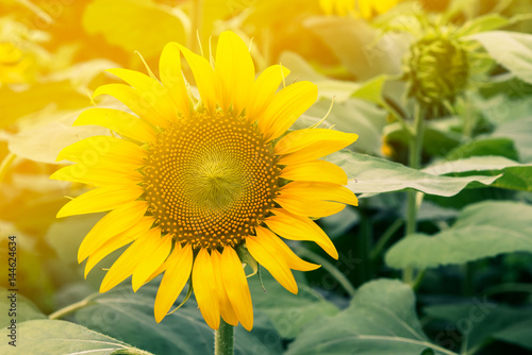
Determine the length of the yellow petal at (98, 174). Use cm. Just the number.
6
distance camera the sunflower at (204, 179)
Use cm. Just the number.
62
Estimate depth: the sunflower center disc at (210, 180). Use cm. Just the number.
61
